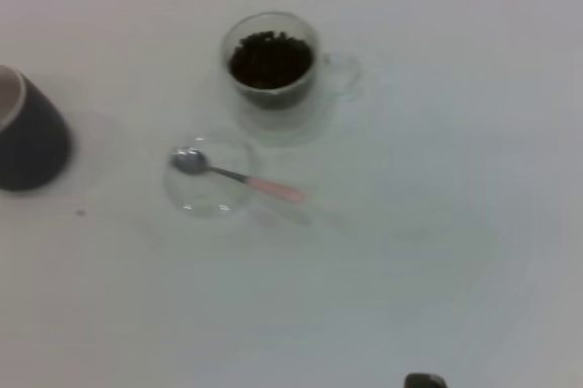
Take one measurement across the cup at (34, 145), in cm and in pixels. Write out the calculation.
Physical size: about 9.6 cm
Endpoints: (34, 86), (34, 188)
Size in pixels = 188 - 86 = 102 px
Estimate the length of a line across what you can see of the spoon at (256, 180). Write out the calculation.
Physical size: about 13.1 cm
Endpoints: (171, 156), (304, 194)
Size in pixels = sqrt((304 - 171)^2 + (194 - 156)^2) = 138 px
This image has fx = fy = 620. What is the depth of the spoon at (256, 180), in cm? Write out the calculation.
Depth = focal length * physical size / size in pixels = 620 * 13.1 / 138 = 58.9 cm
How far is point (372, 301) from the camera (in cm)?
51.4
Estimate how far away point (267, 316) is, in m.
0.515
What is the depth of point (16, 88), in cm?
53.3
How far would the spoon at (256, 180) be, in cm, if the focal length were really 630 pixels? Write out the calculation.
Depth = focal length * physical size / size in pixels = 630 * 13.1 / 138 = 59.8 cm
